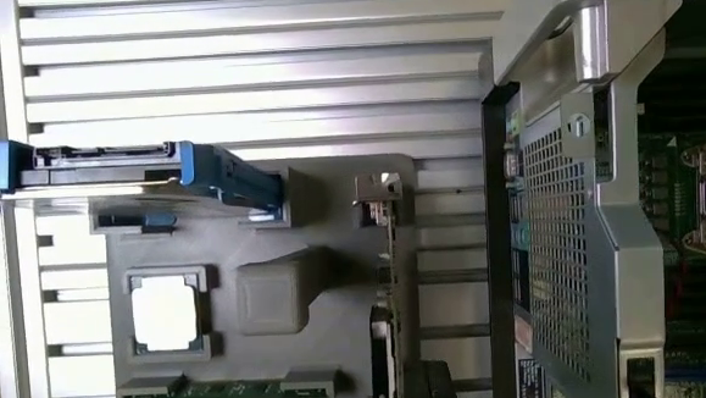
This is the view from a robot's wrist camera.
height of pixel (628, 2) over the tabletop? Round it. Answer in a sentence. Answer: Its height is 0.17m.
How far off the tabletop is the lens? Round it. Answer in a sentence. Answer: The camera is at 0.34m.
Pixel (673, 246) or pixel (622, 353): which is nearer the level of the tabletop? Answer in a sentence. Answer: It's pixel (673, 246).
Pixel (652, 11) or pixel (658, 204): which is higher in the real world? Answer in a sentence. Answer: Pixel (652, 11) is higher.
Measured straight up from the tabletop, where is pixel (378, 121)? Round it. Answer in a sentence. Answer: Its height is 0.00m.
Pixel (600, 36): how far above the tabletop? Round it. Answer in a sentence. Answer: Its height is 0.16m.
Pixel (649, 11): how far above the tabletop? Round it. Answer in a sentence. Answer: It's 0.17m up.
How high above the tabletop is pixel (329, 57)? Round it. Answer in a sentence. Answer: Its height is 0.00m.
